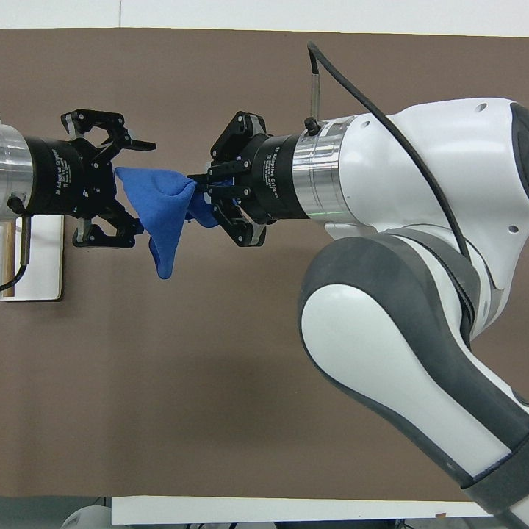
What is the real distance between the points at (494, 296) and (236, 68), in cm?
70.8
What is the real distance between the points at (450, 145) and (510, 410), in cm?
16.2
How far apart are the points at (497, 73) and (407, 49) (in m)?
0.164
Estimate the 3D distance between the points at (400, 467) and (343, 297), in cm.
63.2
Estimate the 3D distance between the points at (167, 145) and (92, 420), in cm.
47.8
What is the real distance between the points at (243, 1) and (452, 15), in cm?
37.3
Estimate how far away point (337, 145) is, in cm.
36.9
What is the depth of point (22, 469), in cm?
80.7
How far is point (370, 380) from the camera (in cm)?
28.7
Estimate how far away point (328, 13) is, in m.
0.889
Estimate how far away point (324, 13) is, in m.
0.891
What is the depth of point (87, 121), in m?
0.521
